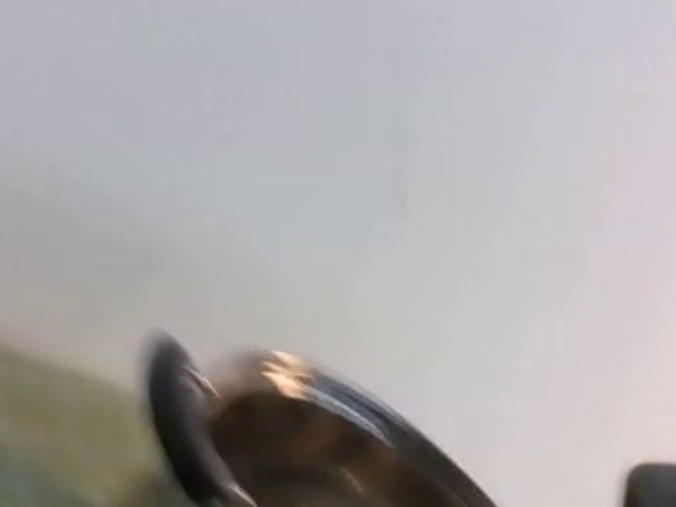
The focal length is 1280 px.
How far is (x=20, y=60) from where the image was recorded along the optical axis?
1.824 ft

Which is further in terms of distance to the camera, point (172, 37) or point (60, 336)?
point (60, 336)

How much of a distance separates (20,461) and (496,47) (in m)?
0.312

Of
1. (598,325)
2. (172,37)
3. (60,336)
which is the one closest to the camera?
(172,37)

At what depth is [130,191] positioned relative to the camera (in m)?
0.629

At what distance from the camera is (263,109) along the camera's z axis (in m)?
0.623

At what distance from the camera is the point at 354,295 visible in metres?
0.739

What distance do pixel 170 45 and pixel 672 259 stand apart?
1.266 feet

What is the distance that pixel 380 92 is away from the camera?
2.107ft

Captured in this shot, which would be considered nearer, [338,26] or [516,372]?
[338,26]

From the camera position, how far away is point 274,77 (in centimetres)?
61.3

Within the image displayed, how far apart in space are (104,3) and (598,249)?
36.4 cm

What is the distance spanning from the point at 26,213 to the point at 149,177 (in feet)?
0.203

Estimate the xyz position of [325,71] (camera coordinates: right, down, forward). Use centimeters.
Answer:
(-0.6, -8.9, 62.2)

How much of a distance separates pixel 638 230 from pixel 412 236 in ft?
0.507

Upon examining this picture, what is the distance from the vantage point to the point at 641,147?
0.737 m

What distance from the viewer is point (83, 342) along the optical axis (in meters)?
0.686

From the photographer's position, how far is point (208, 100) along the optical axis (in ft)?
1.996

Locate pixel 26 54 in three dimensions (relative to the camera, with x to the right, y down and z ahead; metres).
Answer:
(-0.137, -0.088, 0.556)

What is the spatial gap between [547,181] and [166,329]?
0.230 m

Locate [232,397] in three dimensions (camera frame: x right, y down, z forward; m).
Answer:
(-0.049, 0.067, 0.594)

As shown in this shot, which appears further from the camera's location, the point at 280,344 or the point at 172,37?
the point at 280,344

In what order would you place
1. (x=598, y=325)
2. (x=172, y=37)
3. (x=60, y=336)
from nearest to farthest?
(x=172, y=37) < (x=60, y=336) < (x=598, y=325)
